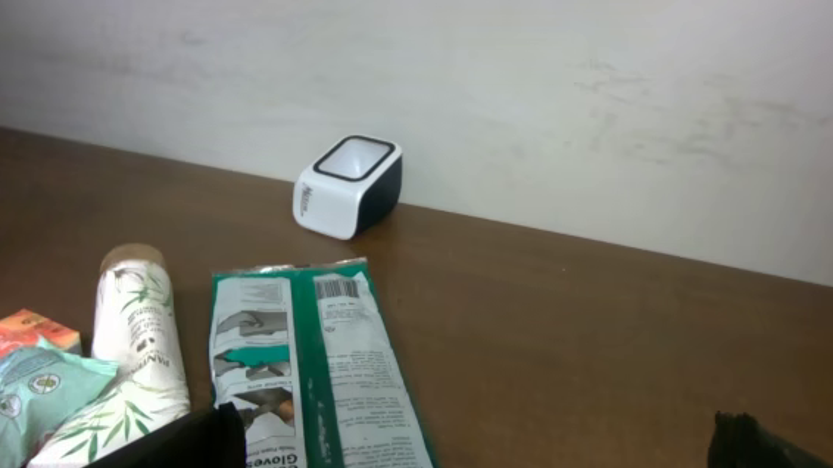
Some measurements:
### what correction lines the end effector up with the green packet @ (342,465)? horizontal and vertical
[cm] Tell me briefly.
Move 6.9cm left and 14.5cm down to align with the green packet @ (342,465).

